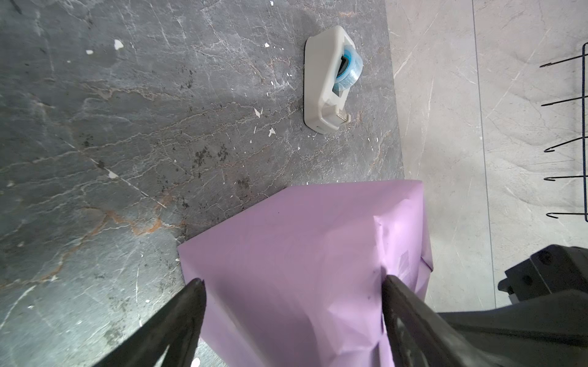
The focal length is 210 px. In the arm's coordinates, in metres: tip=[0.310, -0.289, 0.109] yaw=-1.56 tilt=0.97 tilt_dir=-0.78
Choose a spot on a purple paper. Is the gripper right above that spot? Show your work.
Purple paper: at (292, 265)
Where the gripper would land: (291, 292)
Gap right in the picture ≈ -0.008 m
Gap up in the picture ≈ 0.014 m
Picture right, in the arm's axes = (cos(yaw), sin(yaw)) = (cos(-1.56), sin(-1.56)) = (0.011, -1.000)
Picture up, in the arm's axes = (-sin(yaw), cos(yaw)) = (1.000, 0.011)
Move = gap right × picture right + gap up × picture up = -0.008 × (0.011, -1.000) + 0.014 × (1.000, 0.011) = (0.014, 0.008) m
New position = tip + move = (0.310, -0.289) + (0.014, 0.008) = (0.324, -0.281) m
Length of the move = √(0.014² + 0.008²) = 0.016 m
Lined up (within 0.02 m)? 0.016 < 0.02, so yes
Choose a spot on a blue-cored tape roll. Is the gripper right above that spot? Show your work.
Blue-cored tape roll: at (352, 63)
Where the gripper would land: (291, 292)
Gap right in the picture ≈ 0.140 m
Gap up in the picture ≈ 0.197 m
Picture right, in the arm's axes = (cos(yaw), sin(yaw)) = (cos(-1.56), sin(-1.56)) = (0.011, -1.000)
Picture up, in the arm's axes = (-sin(yaw), cos(yaw)) = (1.000, 0.011)
Move = gap right × picture right + gap up × picture up = 0.140 × (0.011, -1.000) + 0.197 × (1.000, 0.011) = (0.199, -0.138) m
New position = tip + move = (0.310, -0.289) + (0.199, -0.138) = (0.509, -0.427) m
Length of the move = √(0.199² + (-0.138)²) = 0.242 m
Lined up (within 0.02 m)? 0.242 ≥ 0.02, so no
